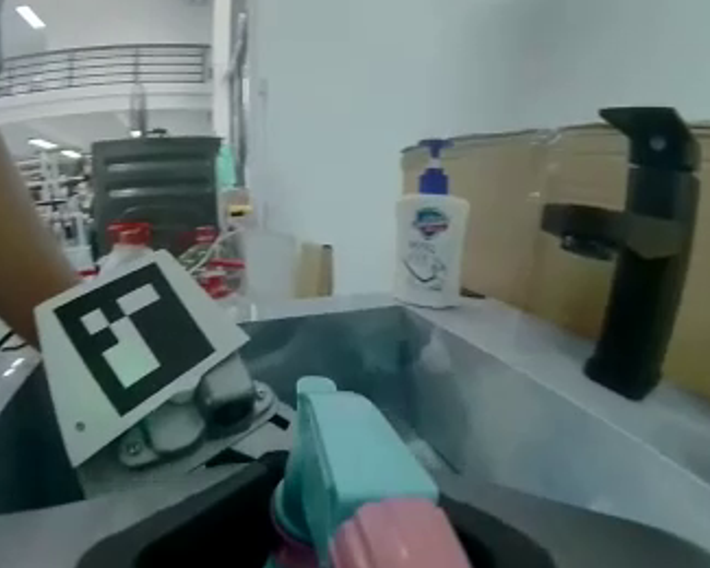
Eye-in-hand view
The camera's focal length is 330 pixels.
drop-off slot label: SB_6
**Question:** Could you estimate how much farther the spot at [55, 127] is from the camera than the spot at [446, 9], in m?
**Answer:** about 2.918 m

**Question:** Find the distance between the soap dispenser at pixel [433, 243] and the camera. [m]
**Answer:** about 0.334 m

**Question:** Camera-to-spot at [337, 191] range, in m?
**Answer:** about 0.887 m

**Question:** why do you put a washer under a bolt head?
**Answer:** It spreads the clamping load and protects the surface underneath.

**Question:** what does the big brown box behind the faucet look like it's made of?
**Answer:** cardboard

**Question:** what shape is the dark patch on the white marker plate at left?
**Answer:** roughly square

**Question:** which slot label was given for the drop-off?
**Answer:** SB_6

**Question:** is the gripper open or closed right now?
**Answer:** It looks closed around the teal and pink spray bottle top.

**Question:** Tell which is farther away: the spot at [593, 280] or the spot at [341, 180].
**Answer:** the spot at [341, 180]

